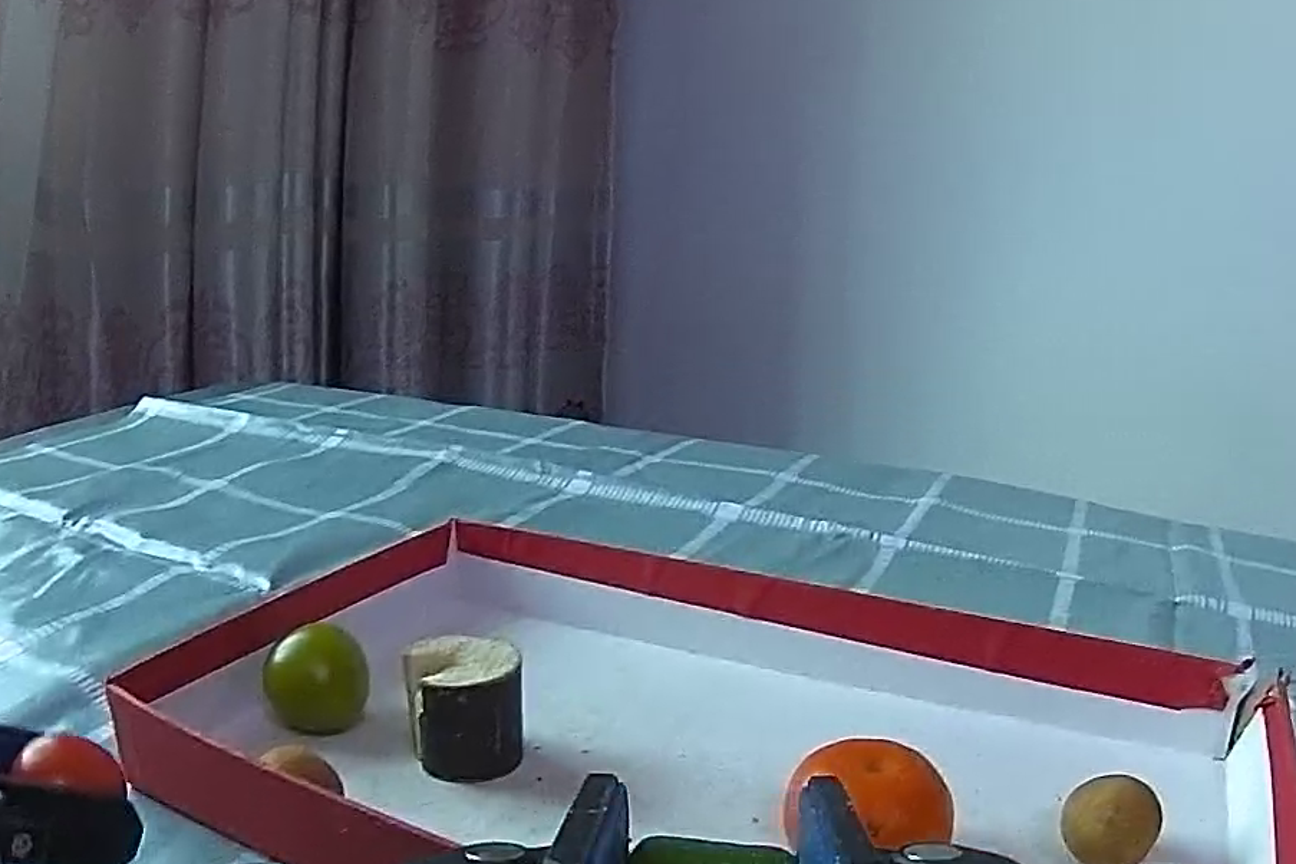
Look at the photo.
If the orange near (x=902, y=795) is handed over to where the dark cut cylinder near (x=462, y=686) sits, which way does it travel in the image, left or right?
Left
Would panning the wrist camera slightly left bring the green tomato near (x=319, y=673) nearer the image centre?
Yes
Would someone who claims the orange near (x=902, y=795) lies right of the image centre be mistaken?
No
